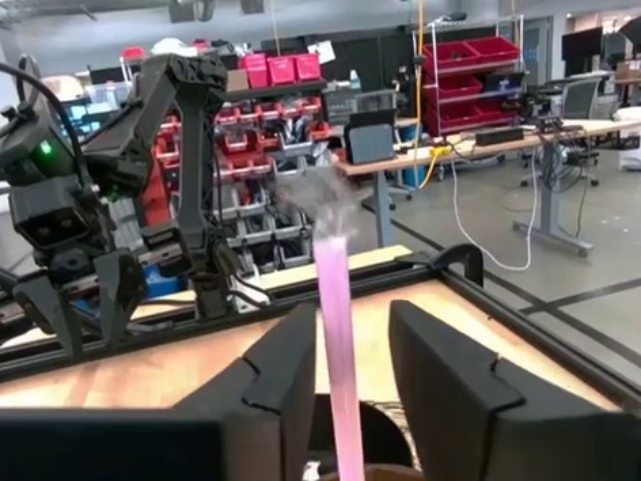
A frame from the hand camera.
The spot at pixel (618, 253) lies at roughly 9 ft from the camera.
The 3D distance between the spot at pixel (213, 78) and the spot at pixel (450, 67) comes to 15 ft.
Between the spot at pixel (173, 321) and the spot at pixel (450, 67), the one lying at greater depth is the spot at pixel (450, 67).
The distance between the lens and the spot at pixel (423, 219) is 13 ft.
The range from the camera to the spot at pixel (234, 318) is 2 ft.
Along the camera's viewing axis, the spot at pixel (213, 78) is 2 ft out.
The z-distance from the camera to the spot at pixel (295, 121) is 7 ft.
